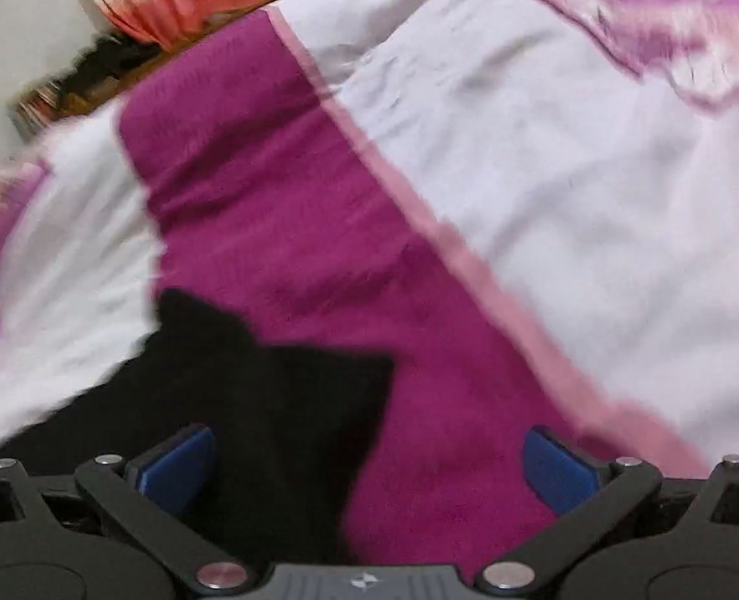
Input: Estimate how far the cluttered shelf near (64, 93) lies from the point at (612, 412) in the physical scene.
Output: Roughly 268.4cm in a straight line.
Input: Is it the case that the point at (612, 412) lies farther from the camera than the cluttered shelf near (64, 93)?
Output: Nope
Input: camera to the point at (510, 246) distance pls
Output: 21.9cm.
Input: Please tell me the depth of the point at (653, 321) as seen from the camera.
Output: Somewhere near 15.2cm.
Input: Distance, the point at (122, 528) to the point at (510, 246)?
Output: My estimate is 19.7cm.
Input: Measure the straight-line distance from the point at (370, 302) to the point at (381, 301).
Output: Roughly 0.7cm.
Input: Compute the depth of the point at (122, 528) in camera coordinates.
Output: Looks like 6.4cm.
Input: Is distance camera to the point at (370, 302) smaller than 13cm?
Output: Nope
